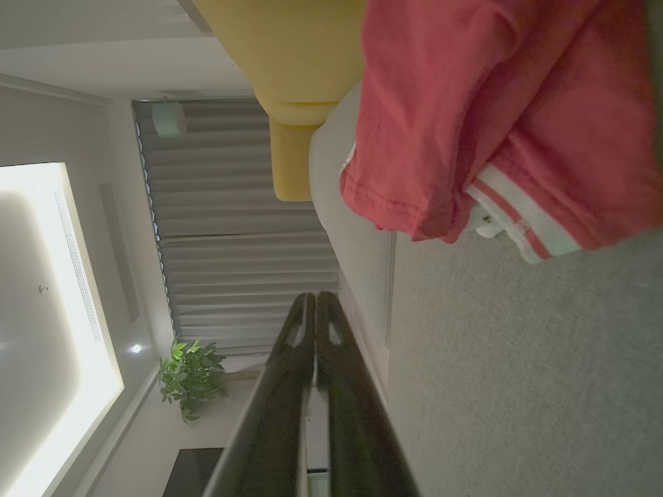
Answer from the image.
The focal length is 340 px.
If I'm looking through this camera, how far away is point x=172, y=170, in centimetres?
351.7 cm
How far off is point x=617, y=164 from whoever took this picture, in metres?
0.116 m
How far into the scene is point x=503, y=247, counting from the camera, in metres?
0.190 m
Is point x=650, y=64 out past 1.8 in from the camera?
Yes
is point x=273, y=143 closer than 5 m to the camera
Yes
